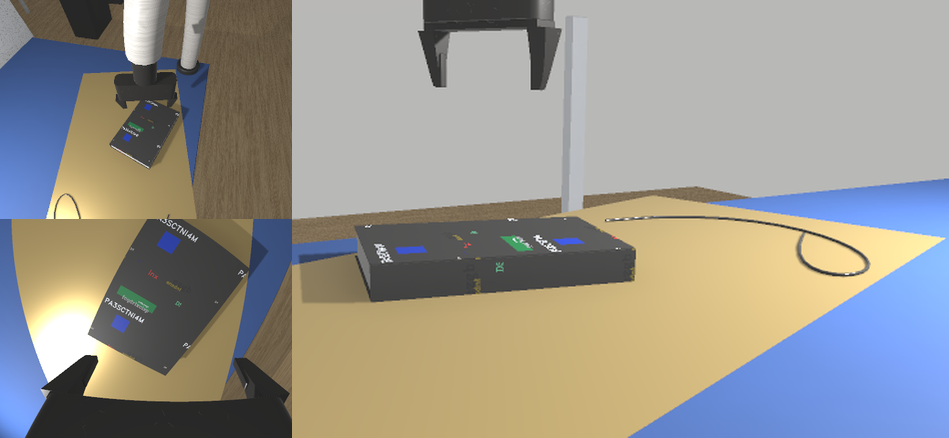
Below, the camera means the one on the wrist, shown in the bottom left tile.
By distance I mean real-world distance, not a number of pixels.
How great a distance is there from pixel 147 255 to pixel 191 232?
0.193 ft

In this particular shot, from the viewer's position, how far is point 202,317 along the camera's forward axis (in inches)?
9.21

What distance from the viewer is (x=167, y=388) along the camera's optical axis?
0.332 meters

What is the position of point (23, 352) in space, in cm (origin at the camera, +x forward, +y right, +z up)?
(34.5, -27.2, -4.9)

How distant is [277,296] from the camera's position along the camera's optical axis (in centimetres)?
98.6

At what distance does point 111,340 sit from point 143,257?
12.5 cm

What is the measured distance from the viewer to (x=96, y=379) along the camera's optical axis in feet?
1.131

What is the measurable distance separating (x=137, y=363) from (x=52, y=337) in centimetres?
16.5

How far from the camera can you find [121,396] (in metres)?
0.358

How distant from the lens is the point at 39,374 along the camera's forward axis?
0.367 metres

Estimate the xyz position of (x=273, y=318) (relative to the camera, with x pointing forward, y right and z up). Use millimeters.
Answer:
(1053, 875, 79)

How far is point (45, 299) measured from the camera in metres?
0.281

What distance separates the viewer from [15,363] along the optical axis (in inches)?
14.43

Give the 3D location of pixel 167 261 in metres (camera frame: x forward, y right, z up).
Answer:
(0.209, 0.024, 0.079)

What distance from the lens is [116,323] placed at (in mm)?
254
